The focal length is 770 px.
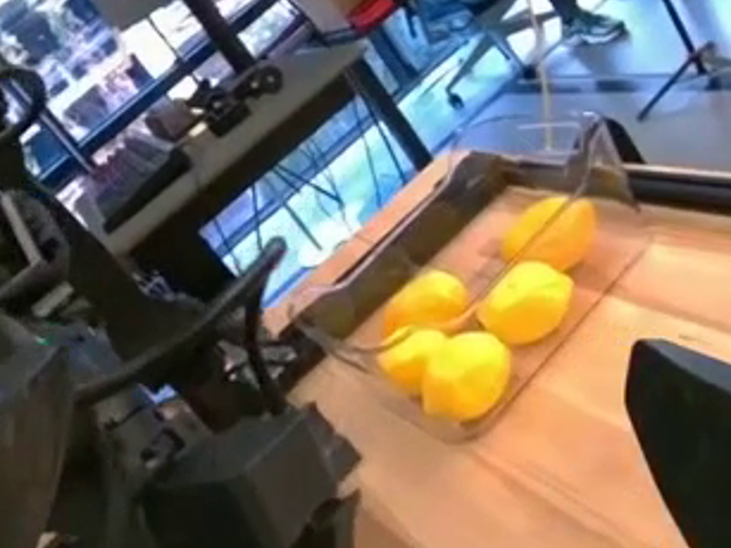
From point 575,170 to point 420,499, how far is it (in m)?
0.32

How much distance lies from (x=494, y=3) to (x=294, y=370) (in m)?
2.37

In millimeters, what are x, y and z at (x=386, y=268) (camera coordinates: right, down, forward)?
(20, -7, 780)

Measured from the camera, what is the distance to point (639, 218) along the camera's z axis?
2.048 feet

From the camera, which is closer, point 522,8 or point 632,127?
point 632,127

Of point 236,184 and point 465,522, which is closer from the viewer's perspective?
point 465,522

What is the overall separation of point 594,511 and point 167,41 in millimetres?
3154

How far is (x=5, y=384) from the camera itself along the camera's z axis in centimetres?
8.7

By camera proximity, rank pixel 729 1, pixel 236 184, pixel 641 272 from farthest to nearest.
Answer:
pixel 729 1, pixel 236 184, pixel 641 272

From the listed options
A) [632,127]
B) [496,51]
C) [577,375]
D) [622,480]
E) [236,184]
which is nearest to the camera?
[622,480]

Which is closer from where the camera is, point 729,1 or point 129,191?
point 129,191

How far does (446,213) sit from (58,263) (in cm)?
54.6

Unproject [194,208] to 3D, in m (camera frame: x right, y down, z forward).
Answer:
(-0.228, -0.087, 1.007)

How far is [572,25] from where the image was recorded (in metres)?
3.17

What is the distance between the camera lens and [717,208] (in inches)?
23.08

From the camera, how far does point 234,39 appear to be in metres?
1.28

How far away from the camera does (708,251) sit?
0.56 m

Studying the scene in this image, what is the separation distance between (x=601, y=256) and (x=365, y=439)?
23.2cm

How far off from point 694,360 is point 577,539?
37.5 cm

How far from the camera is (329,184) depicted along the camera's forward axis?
3493 millimetres

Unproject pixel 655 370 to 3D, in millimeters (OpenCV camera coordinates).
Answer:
(38, 13, 106)

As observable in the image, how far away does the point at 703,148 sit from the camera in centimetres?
222.4

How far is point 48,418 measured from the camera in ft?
0.31
